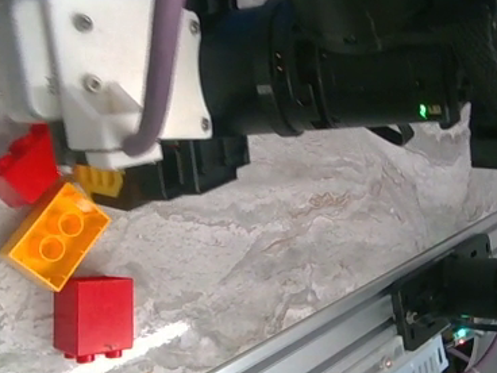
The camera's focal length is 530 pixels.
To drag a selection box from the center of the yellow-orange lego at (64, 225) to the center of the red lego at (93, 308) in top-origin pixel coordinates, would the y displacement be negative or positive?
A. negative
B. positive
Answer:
B
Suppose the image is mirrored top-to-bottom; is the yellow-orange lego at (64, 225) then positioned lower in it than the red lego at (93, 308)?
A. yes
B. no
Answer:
A
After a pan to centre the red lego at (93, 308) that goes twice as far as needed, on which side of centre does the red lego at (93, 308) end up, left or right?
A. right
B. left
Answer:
A
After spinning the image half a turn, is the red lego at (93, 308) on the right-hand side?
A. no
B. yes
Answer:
B
